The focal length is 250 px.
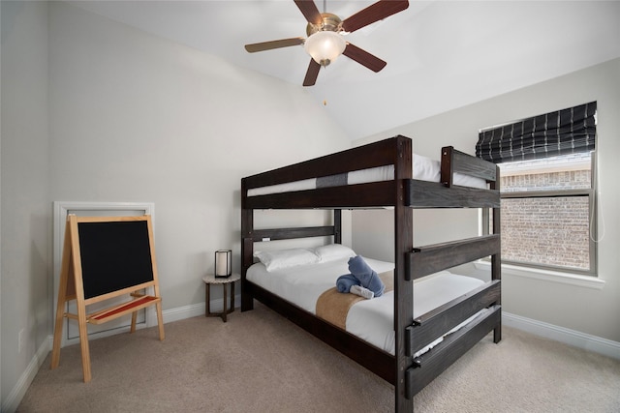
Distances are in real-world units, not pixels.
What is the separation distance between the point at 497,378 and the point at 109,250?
3.08 m

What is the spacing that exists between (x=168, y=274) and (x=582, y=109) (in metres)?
4.13

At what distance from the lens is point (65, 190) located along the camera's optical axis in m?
2.18

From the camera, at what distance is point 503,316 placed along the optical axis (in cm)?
257

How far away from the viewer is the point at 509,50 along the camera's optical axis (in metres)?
2.29

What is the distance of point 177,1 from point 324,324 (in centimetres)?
298

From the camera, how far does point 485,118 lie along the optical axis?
2760mm

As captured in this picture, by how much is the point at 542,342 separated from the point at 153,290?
11.9ft

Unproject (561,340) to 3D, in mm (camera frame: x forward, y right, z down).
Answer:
(2232, 2229, 1194)

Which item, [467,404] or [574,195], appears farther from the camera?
[574,195]

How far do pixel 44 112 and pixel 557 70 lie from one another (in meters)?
4.37

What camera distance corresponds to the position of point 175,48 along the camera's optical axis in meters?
2.72

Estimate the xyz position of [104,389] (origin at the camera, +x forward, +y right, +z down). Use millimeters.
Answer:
(1647, -1347, 1198)

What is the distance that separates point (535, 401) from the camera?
5.07 ft

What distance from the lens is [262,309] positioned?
9.73ft

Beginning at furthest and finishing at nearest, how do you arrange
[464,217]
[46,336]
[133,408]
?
[464,217] → [46,336] → [133,408]

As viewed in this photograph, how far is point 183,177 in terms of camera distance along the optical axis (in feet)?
9.02

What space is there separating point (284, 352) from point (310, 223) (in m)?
1.96

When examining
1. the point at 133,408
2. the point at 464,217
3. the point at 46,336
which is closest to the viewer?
the point at 133,408

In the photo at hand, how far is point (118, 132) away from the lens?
7.92 feet

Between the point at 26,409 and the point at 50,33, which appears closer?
the point at 26,409

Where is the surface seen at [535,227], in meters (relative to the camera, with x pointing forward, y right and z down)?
(2.53, 2.26, 0.21)
